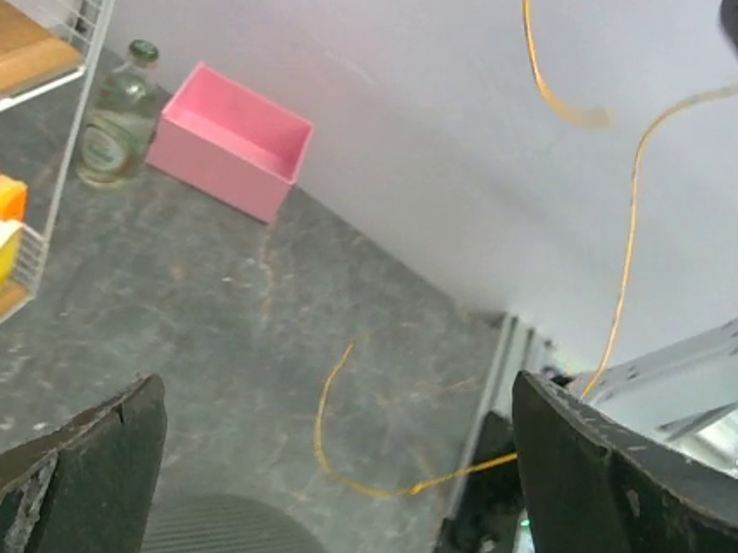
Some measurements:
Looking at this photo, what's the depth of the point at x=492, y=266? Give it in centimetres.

Around 95.5 centimetres.

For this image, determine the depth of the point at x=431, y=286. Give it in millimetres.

933 millimetres or so.

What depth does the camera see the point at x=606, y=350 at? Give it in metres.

Approximately 0.980 metres.

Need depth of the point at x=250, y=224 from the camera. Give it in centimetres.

82.1 centimetres, roughly.

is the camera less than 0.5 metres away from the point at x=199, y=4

No

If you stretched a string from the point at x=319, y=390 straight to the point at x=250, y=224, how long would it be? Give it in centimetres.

About 23.5 centimetres apart.

